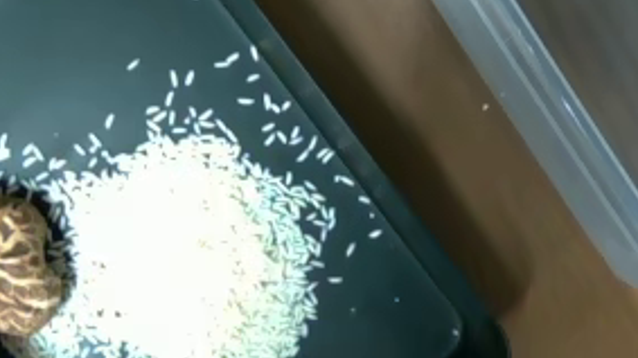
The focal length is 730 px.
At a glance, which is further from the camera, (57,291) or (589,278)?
(589,278)

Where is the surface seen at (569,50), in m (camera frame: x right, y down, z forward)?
(0.113, -0.058, 0.329)

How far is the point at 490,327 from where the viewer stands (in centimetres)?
32.6

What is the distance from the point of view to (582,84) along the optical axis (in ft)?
1.086

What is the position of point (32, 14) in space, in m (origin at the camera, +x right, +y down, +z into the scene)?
(-0.123, -0.070, 0.310)

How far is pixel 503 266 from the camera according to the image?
1.109 feet

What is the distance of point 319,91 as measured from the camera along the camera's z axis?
31.5 cm

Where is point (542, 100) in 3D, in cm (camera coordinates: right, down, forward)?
(7.5, -2.7, 24.5)

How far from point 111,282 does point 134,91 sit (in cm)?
8.5

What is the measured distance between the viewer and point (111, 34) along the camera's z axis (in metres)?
0.313

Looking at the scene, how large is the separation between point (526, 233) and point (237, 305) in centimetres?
13.5

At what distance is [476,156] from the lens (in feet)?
1.090

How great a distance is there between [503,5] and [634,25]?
126 millimetres

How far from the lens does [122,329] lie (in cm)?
32.7

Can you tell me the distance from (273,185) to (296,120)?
0.100 ft

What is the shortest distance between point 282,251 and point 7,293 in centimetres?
11.6

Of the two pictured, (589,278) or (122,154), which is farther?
(589,278)

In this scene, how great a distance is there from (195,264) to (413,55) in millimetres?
134

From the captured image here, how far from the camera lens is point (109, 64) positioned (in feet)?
1.030

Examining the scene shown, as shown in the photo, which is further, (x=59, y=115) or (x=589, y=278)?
(x=589, y=278)

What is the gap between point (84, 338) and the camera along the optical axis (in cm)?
32.7
